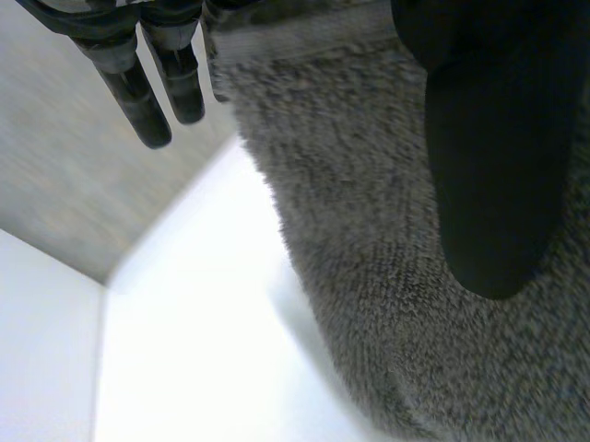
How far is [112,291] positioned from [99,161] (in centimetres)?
22.9

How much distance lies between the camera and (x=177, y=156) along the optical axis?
673mm

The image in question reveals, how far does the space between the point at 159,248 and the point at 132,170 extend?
15.0 centimetres

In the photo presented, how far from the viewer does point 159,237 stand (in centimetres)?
66.3

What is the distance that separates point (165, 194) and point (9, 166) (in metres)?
0.244

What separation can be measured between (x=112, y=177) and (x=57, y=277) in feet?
0.636

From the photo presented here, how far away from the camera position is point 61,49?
562 mm

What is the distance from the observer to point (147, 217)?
685mm

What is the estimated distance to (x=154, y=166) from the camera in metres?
0.663

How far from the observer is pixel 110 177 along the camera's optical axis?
2.102ft

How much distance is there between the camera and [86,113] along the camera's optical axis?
0.599 m

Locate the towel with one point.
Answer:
(369,231)

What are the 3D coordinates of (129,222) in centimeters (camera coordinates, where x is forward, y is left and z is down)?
(67.6, 31.2, -0.3)

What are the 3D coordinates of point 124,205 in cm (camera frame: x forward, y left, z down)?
(66.4, 31.5, -3.4)

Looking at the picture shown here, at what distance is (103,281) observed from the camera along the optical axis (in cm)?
68.7
